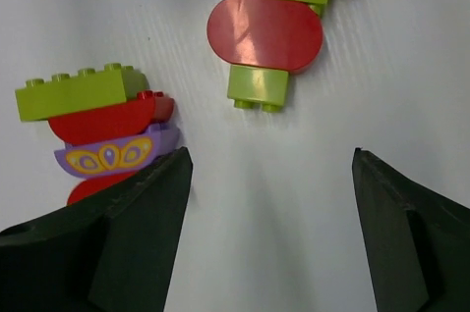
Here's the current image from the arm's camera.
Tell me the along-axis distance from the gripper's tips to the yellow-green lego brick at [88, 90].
roughly 0.07 meters
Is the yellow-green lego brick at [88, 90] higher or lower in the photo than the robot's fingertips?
higher
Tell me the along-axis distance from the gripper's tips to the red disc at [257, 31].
roughly 0.09 meters
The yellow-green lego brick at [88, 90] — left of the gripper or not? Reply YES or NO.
YES
